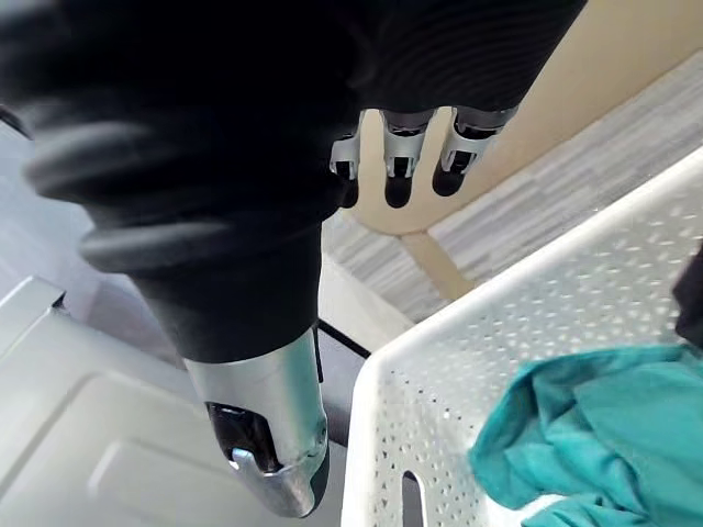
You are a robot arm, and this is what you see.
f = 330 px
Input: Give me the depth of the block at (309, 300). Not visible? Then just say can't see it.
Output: can't see it
Input: What's the depth to the teal garment at (582, 429)? Not visible? Then just say can't see it.
Output: Approx. 9.2 inches.
Input: Distance of the spot at (111, 320) from the lens?
Output: Approx. 14.2 inches.
Input: In this photo, does the spot at (116, 437) lie less than 5 inches from the point the shot was taken from?
Output: No.
